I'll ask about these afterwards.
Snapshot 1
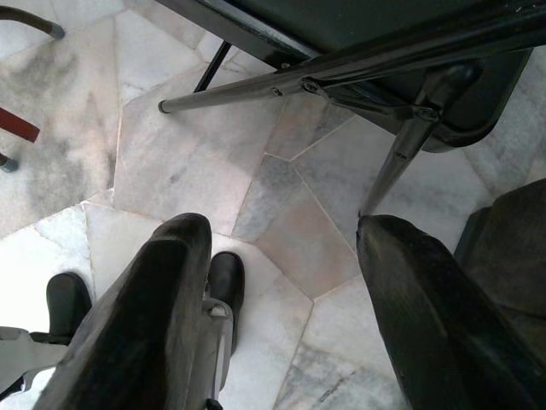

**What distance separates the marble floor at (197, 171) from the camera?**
about 65.8 cm

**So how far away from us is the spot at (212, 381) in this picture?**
about 33.4 cm

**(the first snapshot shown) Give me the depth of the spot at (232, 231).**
about 65.3 cm

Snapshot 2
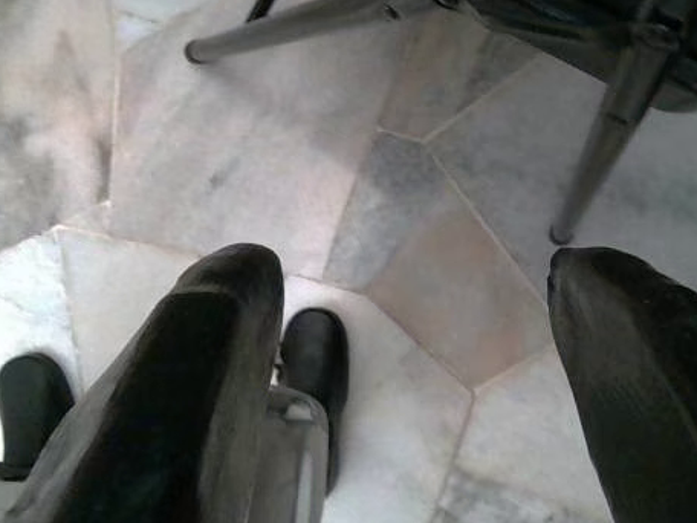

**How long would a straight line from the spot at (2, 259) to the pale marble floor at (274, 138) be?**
about 31.4 cm

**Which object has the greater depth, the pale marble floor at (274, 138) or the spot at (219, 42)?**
the pale marble floor at (274, 138)

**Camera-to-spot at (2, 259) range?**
about 67.6 cm

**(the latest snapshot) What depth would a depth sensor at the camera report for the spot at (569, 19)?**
about 27.4 cm

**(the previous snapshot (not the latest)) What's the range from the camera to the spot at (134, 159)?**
about 65.5 cm

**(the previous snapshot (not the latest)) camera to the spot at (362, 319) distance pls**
about 64.8 cm

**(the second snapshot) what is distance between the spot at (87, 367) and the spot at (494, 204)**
about 46.2 cm

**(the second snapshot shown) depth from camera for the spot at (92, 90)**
about 67.0 cm

